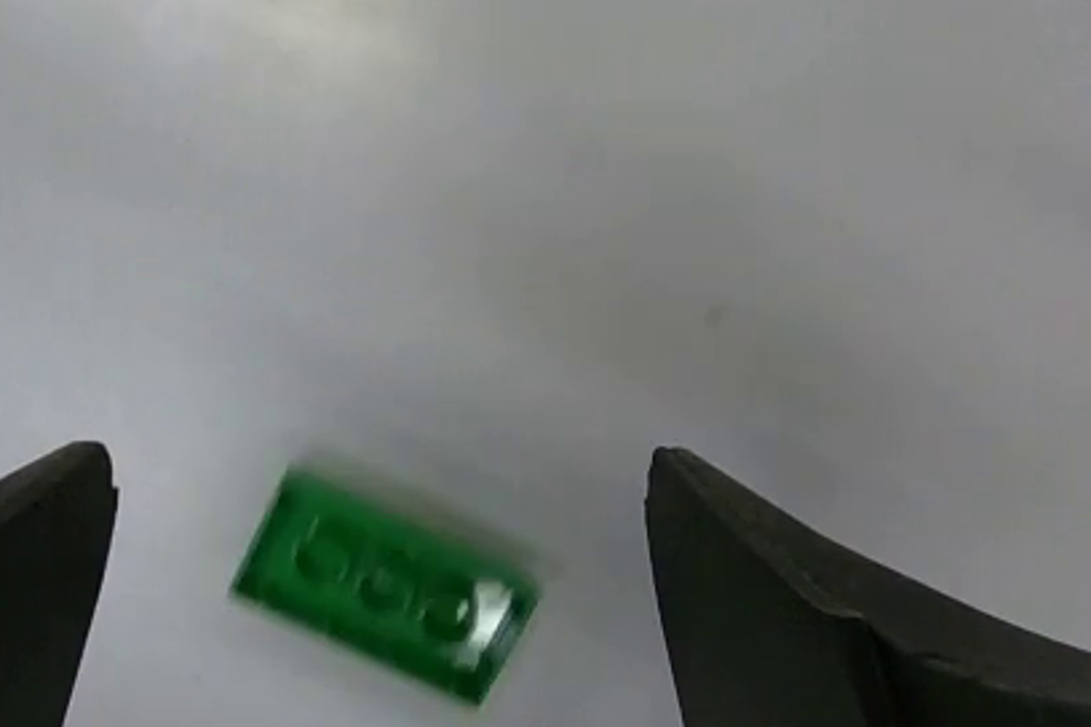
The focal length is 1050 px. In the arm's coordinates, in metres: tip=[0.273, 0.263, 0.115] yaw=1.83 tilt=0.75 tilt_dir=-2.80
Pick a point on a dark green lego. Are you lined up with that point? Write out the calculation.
Dark green lego: pixel (402, 594)
Going straight down, the gripper lands at: (422, 371)
Error right in the picture ≈ -0.004 m
Error up in the picture ≈ -0.052 m
Picture right, in the arm's axes = (cos(yaw), sin(yaw)) = (cos(1.83), sin(1.83)) = (-0.256, 0.967)
Picture up, in the arm's axes = (-sin(yaw), cos(yaw)) = (-0.967, -0.256)
Move = error right × picture right + error up × picture up = -0.004 × (-0.256, 0.967) + (-0.052) × (-0.967, -0.256) = (0.051, 0.009) m
New position = tip + move = (0.273, 0.263) + (0.051, 0.009) = (0.324, 0.272) m
Length of the move = √(0.051² + 0.009²) = 0.052 m
Lined up (within 0.02 m)? 0.052 ≥ 0.02, so no
